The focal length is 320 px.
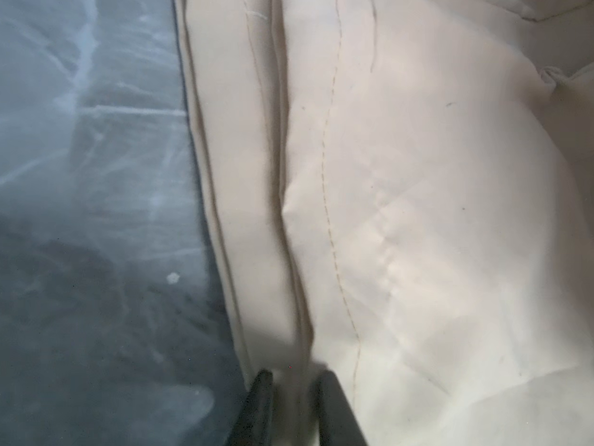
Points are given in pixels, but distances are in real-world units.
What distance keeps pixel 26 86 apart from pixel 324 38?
8.8cm

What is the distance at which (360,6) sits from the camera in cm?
11.9

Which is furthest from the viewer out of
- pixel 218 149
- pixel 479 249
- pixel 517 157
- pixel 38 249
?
pixel 517 157

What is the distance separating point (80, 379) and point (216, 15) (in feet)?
0.339

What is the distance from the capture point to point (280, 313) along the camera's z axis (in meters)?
0.103

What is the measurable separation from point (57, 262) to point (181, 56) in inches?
2.50

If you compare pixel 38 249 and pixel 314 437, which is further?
pixel 314 437

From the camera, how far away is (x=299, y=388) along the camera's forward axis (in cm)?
10.0

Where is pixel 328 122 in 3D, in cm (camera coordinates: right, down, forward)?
(1.0, -3.3, 10.9)

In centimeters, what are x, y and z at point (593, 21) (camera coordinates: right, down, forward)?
(18.4, -11.7, 19.3)

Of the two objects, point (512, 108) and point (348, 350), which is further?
point (512, 108)

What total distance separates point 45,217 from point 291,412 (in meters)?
0.083

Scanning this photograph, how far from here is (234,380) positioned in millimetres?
96

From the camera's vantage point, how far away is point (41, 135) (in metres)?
0.078

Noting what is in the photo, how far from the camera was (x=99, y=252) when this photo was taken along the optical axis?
82 millimetres

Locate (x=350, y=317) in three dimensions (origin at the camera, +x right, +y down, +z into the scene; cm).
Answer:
(1.8, 3.0, 11.2)

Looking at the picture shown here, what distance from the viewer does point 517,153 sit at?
161 mm

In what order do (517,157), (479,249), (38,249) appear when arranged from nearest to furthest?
1. (38,249)
2. (479,249)
3. (517,157)

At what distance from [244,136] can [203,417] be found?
0.078 m

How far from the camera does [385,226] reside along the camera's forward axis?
0.373 feet

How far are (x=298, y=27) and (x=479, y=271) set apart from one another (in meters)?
0.110

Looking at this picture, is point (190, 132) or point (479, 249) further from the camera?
point (479, 249)

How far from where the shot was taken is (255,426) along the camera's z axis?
0.238 ft
